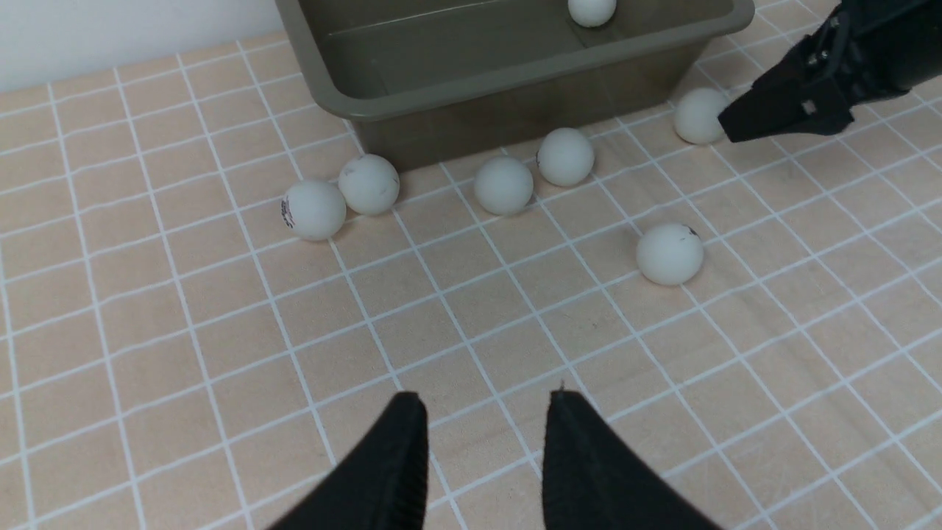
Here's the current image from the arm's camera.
How much jaw opening does the ball at (312, 203) require, in millimeters? -> approximately 39 mm
From the camera, how far is the ball at (312, 203), in millimeters? -> approximately 410 mm
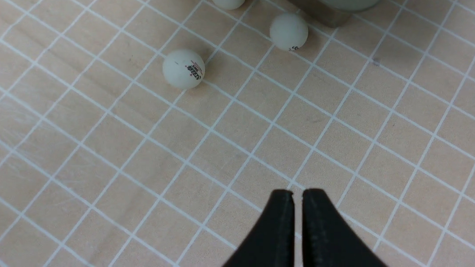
From the camera, how far is the ball at (183, 63), in millimeters? -> approximately 379 mm
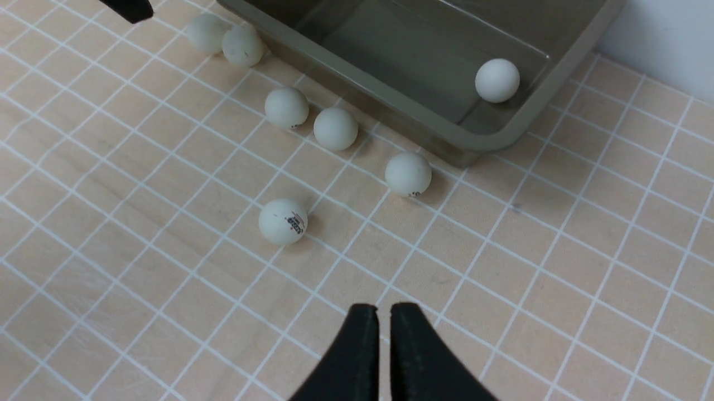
From the camera, how far is the ball at (408, 173), in millimeters? -> approximately 422 mm
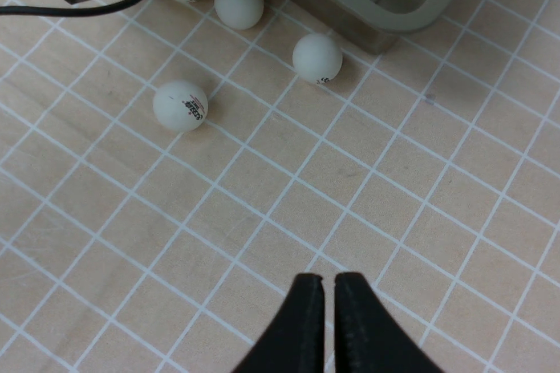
From the camera, how far is the ball at (179, 101), in millimeters? -> approximately 377 mm
